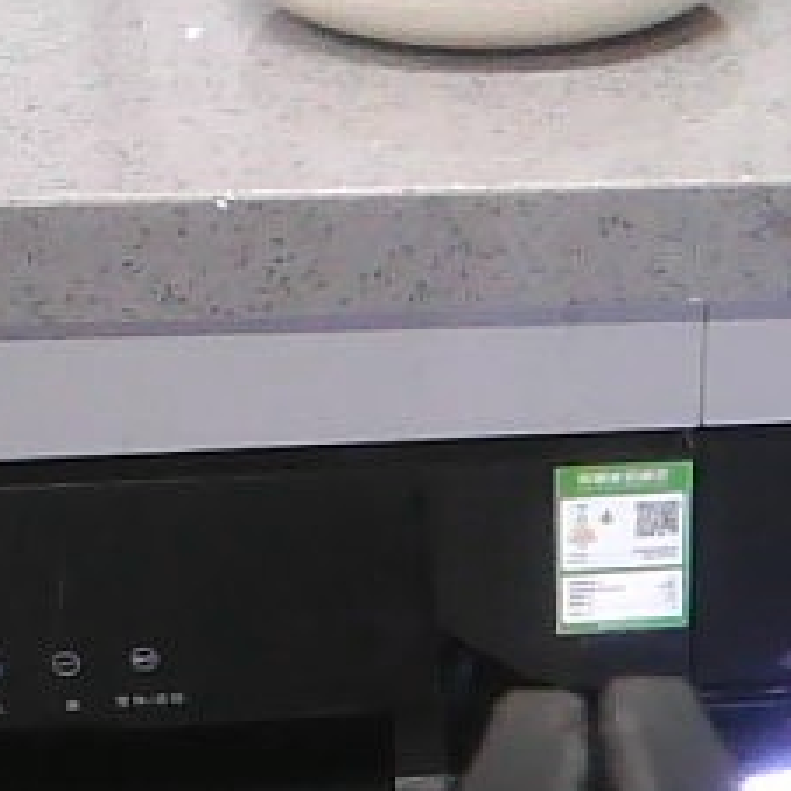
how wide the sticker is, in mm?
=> about 42 millimetres
